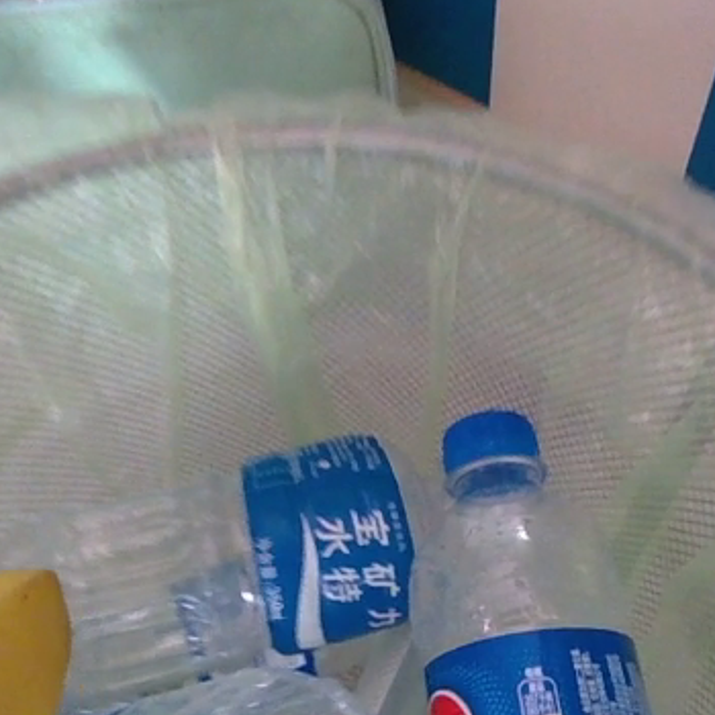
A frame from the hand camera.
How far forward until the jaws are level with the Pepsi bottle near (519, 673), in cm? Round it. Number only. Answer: 6
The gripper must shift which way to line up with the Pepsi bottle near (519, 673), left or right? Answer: right
